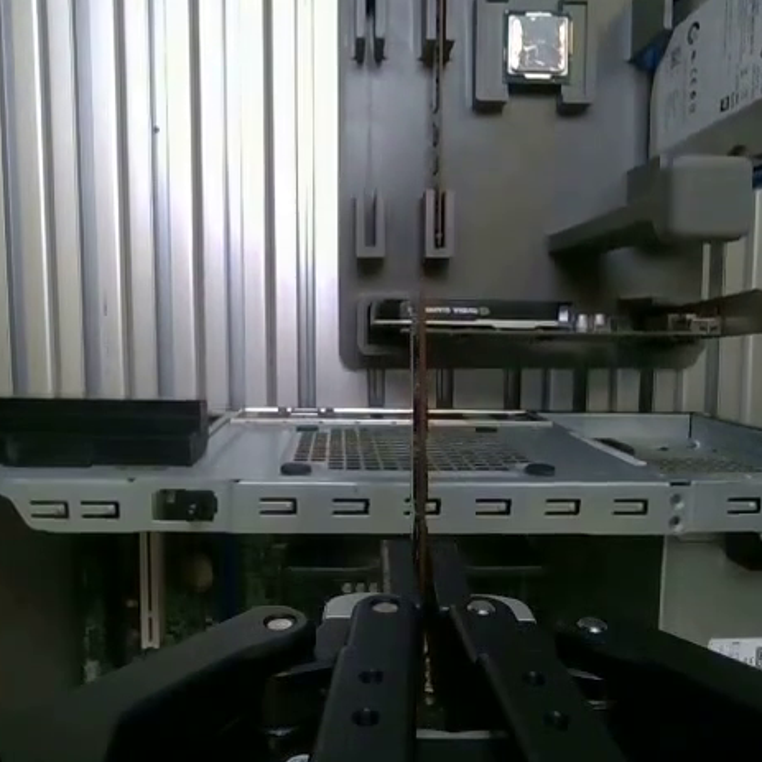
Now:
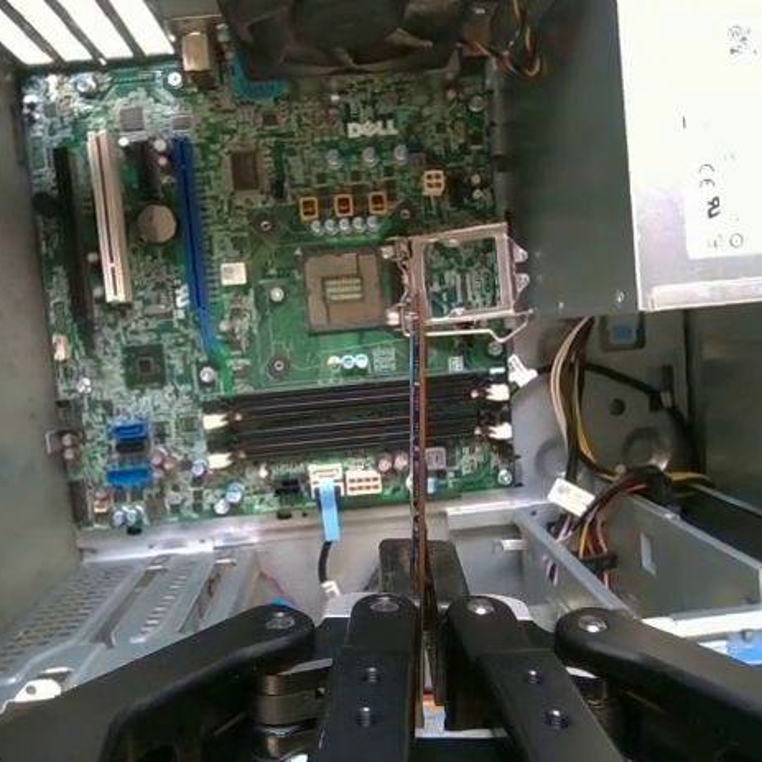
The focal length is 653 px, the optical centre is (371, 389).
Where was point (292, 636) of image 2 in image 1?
on the gripper
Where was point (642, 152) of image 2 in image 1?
hidden
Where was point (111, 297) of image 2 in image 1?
[145, 643]
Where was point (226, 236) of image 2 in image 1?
[259, 583]
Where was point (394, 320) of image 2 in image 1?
hidden
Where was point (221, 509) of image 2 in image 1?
out of view
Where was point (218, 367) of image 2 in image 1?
hidden
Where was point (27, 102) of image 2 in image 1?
hidden
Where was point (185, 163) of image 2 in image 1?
hidden
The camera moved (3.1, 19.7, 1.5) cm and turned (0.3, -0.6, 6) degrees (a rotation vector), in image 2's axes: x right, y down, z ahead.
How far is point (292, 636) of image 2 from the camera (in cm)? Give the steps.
In image 1: it moves with the camera, so can't triangulate
Depth: about 10.8 cm
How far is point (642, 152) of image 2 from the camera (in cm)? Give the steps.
In image 1: hidden, so can't triangulate
Depth: about 21.3 cm
